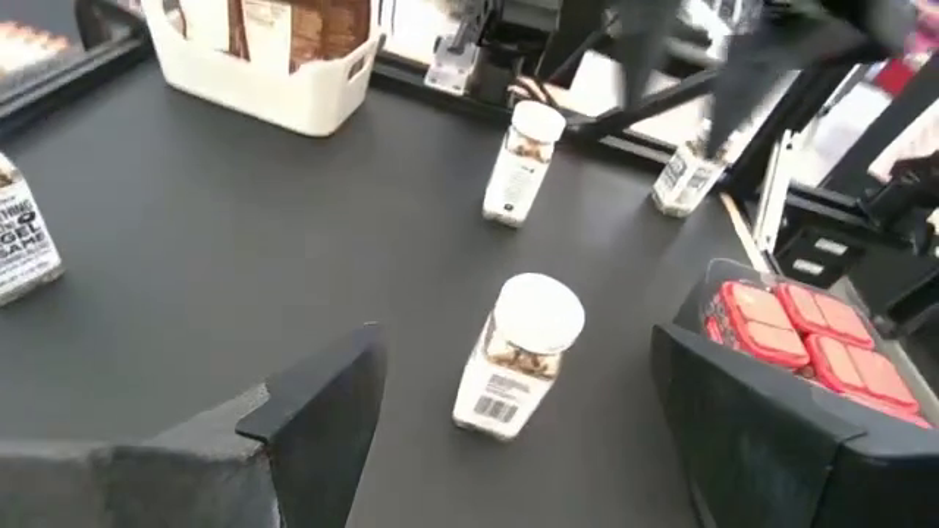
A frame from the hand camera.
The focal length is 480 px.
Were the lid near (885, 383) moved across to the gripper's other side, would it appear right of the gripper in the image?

No

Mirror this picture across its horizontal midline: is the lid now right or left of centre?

Right

